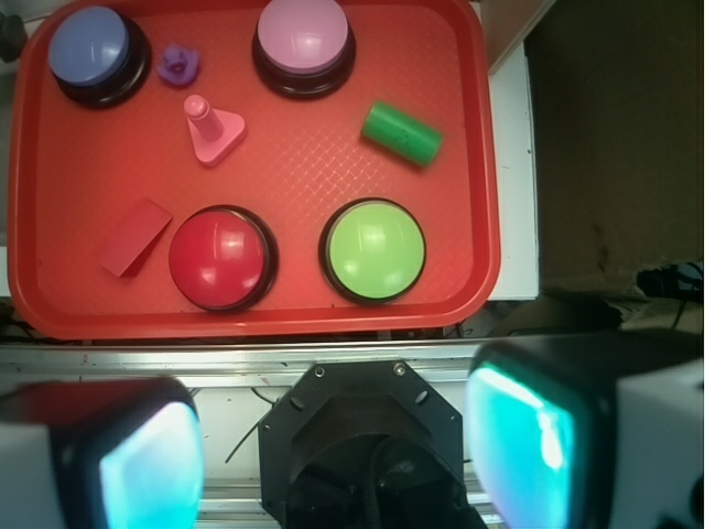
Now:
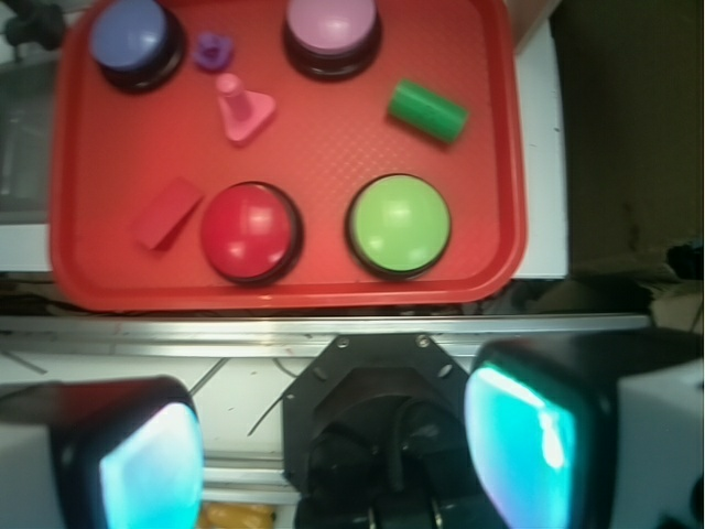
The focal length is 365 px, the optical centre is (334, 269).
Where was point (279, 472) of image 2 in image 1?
[257, 500]
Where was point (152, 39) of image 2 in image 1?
[115, 51]
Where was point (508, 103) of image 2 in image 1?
[482, 125]
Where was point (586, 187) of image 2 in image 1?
[557, 208]
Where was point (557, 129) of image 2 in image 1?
[530, 151]
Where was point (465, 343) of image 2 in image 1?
[441, 368]
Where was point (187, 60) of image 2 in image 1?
[152, 74]
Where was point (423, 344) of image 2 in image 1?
[400, 372]
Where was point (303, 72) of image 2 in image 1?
[274, 90]
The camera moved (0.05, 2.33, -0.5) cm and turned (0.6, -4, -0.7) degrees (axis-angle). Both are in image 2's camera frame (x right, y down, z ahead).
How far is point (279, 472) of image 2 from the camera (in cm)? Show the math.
In image 1: (257, 500)
Lens distortion: too large to triangulate
Depth: about 29.9 cm
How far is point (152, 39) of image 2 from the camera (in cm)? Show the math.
In image 1: (115, 51)
Lens distortion: too large to triangulate
Depth: about 29.5 cm
